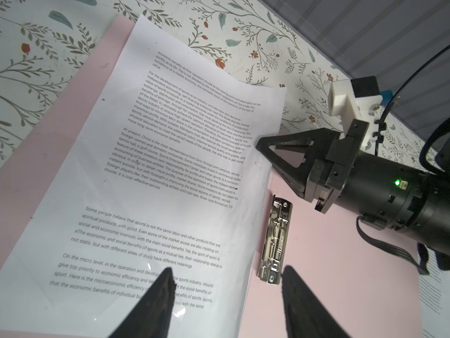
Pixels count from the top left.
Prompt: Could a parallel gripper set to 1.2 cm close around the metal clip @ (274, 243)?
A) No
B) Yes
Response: A

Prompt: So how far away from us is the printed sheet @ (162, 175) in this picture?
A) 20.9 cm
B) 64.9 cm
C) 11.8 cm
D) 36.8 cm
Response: A

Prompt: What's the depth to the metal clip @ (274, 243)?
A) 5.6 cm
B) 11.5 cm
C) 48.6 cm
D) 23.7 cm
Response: D

